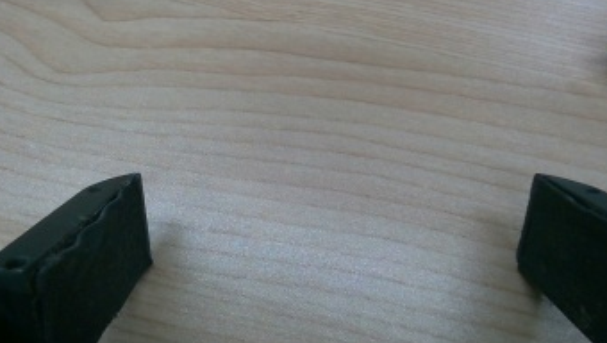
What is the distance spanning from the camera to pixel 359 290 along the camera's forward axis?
94mm

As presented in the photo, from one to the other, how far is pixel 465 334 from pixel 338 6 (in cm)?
10.9

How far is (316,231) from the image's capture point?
0.329 feet

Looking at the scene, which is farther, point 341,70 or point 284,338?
point 341,70

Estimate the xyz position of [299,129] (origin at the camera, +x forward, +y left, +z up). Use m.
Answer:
(0.113, 0.001, 0.012)

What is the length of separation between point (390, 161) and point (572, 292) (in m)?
0.051

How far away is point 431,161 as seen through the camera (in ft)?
0.358

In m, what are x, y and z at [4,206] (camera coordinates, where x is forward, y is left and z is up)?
(0.103, 0.081, -0.009)

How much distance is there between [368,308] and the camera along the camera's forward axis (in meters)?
0.092

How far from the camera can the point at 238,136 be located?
0.112 m

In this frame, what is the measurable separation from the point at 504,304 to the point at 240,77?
3.77 inches

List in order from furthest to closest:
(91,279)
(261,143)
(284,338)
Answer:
(261,143) → (284,338) → (91,279)

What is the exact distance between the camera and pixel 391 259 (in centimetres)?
9.7

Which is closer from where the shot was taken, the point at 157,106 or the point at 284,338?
the point at 284,338

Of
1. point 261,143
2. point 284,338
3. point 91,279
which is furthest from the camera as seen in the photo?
point 261,143

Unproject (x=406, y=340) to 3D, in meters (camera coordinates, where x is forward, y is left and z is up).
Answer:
(0.089, -0.023, -0.038)

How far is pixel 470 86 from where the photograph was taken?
12.1 cm

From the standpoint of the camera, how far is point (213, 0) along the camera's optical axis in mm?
136

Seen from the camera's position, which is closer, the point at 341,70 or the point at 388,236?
the point at 388,236

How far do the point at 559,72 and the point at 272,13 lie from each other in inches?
3.78

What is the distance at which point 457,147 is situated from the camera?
0.364 feet

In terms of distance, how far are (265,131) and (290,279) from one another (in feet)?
0.141
